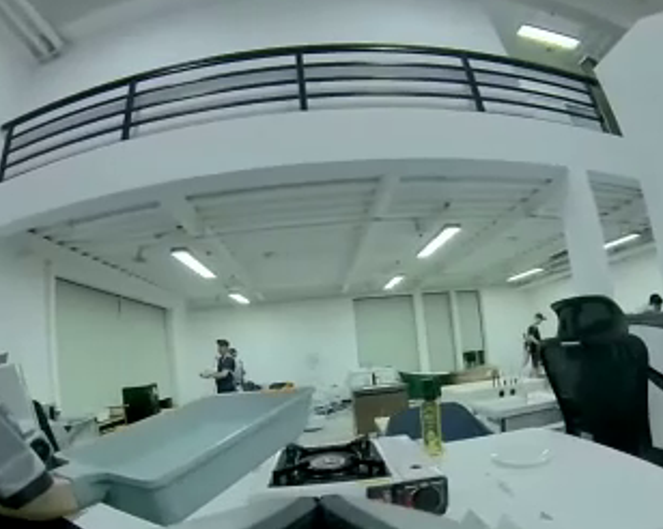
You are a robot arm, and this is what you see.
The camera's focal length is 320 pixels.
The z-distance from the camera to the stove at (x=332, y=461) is 0.5 m.
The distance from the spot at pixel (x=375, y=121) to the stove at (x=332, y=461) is 2.3 m.
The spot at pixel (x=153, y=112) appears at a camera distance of 2.5 m.
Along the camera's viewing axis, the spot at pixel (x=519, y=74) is 2.7 m out.
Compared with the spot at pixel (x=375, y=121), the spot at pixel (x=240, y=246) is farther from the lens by 1.9 m.
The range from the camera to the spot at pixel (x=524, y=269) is 5.1 m.
